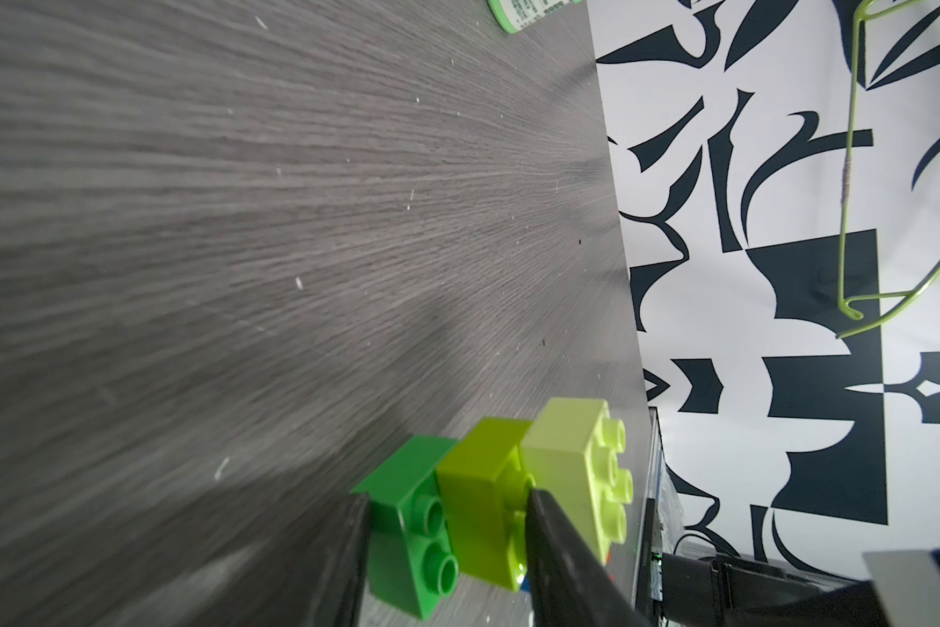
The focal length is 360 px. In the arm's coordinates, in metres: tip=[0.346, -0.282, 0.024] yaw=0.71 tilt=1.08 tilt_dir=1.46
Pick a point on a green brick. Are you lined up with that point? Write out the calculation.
Green brick: pixel (410, 536)
Where the gripper would land if lowered vertically: (435, 515)
Gap right in the image ≈ -0.015 m
Gap up in the image ≈ 0.000 m
Image right, in the arm's axes = (cos(yaw), sin(yaw)) = (cos(0.71), sin(0.71)) = (0.758, 0.652)
Image up, in the arm's axes = (-sin(yaw), cos(yaw)) = (-0.652, 0.758)
Move = gap right × image right + gap up × image up = -0.015 × (0.758, 0.652) + 0.000 × (-0.652, 0.758) = (-0.011, -0.010) m
Goal = tip + move = (0.346, -0.282) + (-0.011, -0.010) = (0.335, -0.292) m
Length of the move = √((-0.011)² + (-0.010)²) = 0.015 m
Lined up (within 0.02 m)? 0.015 < 0.02, so yes
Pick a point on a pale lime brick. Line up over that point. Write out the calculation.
Pale lime brick: pixel (577, 469)
Where the gripper would land if lowered vertically: (435, 515)
Gap right in the image ≈ 0.012 m
Gap up in the image ≈ 0.012 m
Image right, in the arm's axes = (cos(yaw), sin(yaw)) = (cos(0.71), sin(0.71)) = (0.758, 0.652)
Image up, in the arm's axes = (-sin(yaw), cos(yaw)) = (-0.652, 0.758)
Move = gap right × image right + gap up × image up = 0.012 × (0.758, 0.652) + 0.012 × (-0.652, 0.758) = (0.001, 0.017) m
Goal = tip + move = (0.346, -0.282) + (0.001, 0.017) = (0.347, -0.265) m
Length of the move = √(0.001² + 0.017²) = 0.017 m
Lined up before moving (within 0.02 m)? 0.017 < 0.02, so yes
